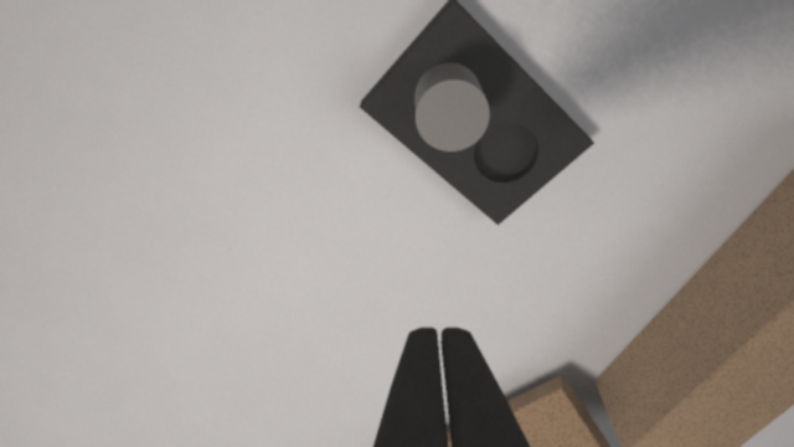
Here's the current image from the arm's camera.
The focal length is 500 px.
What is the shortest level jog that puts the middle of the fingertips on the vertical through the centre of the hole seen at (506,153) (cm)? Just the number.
3.1
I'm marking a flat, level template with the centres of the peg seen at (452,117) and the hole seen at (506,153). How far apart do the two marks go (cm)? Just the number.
3.2
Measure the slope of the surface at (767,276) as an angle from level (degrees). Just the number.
90
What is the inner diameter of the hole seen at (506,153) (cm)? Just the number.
2.4
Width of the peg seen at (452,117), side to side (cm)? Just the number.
2.4
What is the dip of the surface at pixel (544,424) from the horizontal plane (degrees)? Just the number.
30
